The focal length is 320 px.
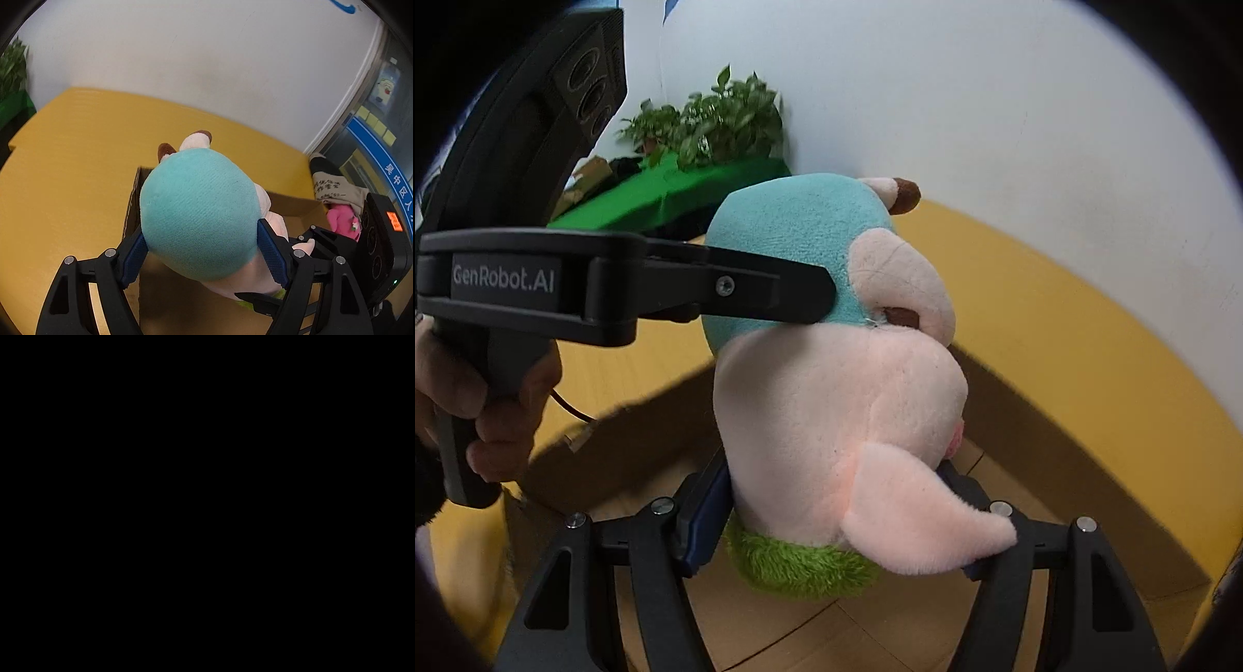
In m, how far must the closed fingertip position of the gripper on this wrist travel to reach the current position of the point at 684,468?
0.160

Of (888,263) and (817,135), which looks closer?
(888,263)

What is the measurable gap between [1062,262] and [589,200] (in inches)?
60.74

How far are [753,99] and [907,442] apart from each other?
107.8cm

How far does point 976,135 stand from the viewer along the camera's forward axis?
48.0 cm

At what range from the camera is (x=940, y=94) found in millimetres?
470

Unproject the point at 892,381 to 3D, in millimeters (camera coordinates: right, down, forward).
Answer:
(18, 7, 94)

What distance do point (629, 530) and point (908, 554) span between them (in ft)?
0.240

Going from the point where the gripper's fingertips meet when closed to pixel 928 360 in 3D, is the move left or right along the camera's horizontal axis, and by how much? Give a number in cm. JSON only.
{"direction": "right", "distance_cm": 2.9}

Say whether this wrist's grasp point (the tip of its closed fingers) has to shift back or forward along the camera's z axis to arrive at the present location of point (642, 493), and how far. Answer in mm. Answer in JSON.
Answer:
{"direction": "forward", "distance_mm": 76}

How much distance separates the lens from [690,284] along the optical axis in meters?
0.066

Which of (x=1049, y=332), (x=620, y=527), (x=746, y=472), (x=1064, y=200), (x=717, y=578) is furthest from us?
(x=1064, y=200)

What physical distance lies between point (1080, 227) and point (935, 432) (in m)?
0.612

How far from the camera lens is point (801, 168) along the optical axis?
3.018 feet

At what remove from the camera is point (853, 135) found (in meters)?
0.702

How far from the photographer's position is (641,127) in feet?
4.152

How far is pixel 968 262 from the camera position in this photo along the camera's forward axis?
45.4 cm

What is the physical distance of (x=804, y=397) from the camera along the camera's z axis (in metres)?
0.094

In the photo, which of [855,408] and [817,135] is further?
[817,135]

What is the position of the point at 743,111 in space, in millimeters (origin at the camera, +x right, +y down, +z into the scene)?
(-272, -749, 721)

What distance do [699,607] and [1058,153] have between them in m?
0.772

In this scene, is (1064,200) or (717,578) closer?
(717,578)

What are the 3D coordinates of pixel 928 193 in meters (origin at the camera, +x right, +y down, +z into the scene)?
(0.229, -0.389, 0.656)

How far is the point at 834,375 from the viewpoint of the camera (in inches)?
3.74

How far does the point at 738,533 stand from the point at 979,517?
7.6 centimetres

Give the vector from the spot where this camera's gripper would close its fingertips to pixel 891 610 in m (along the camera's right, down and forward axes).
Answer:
(0.038, 0.132, 0.029)

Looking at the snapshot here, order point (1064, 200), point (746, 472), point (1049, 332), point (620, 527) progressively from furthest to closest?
1. point (1064, 200)
2. point (1049, 332)
3. point (746, 472)
4. point (620, 527)
